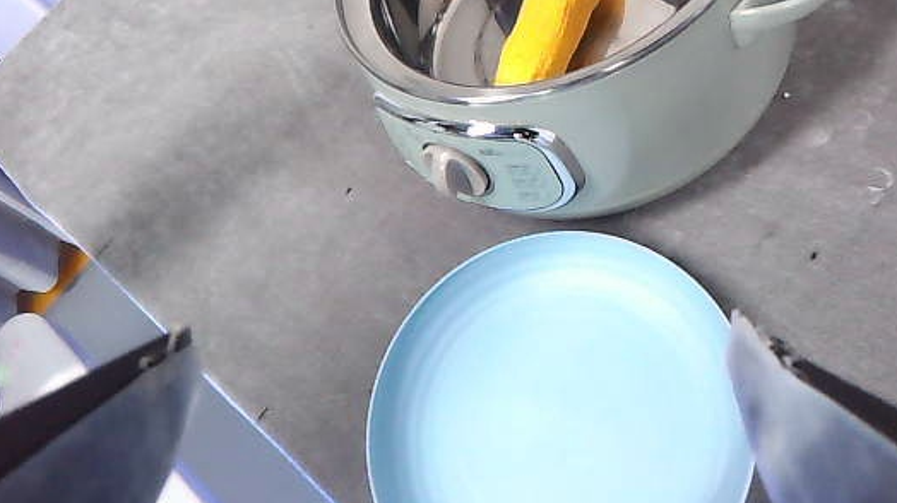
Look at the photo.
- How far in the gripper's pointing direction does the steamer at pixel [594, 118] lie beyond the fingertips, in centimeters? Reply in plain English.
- Ignoring sideways offset, the steamer at pixel [594, 118] is ahead of the fingertips along the gripper's axis by 23.3 cm.
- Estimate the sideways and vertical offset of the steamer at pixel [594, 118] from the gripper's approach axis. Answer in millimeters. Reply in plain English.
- The alignment correction needed for the steamer at pixel [594, 118] in the gripper's own frame is 58 mm to the right and 22 mm down.
